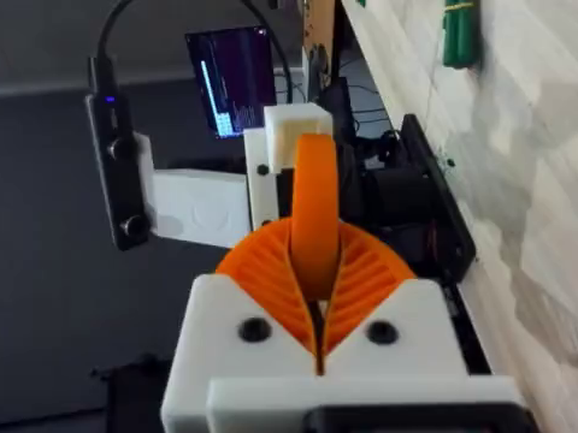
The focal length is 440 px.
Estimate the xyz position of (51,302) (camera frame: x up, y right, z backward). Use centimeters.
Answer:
(-43.6, -120.3, -229.0)

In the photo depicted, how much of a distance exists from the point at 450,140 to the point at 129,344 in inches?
82.68

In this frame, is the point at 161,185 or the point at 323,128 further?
the point at 161,185

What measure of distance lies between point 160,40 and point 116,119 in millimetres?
3410

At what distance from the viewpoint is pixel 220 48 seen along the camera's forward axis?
2.073m

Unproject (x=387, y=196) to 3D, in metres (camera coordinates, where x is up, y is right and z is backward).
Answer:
(0.020, 0.099, -0.441)

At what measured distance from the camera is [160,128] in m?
3.315

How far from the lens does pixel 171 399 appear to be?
117 mm

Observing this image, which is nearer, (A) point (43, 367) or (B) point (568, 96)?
(B) point (568, 96)

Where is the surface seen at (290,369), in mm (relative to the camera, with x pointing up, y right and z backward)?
(-47, 1, -134)

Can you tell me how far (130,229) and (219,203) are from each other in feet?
0.257

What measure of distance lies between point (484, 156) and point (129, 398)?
1771 mm

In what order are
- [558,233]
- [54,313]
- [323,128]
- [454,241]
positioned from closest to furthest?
[323,128] → [558,233] → [454,241] → [54,313]

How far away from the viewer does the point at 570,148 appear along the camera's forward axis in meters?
0.258

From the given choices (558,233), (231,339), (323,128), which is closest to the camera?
(231,339)

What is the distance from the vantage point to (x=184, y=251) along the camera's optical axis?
249.0 cm

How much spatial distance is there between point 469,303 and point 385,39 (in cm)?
36.4

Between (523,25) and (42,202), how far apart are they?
9.506 feet

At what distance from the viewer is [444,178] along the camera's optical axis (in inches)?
17.65

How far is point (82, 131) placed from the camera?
3.093 m

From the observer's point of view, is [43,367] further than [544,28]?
Yes

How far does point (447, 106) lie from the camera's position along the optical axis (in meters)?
0.420

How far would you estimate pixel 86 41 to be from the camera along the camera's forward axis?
324.2 centimetres
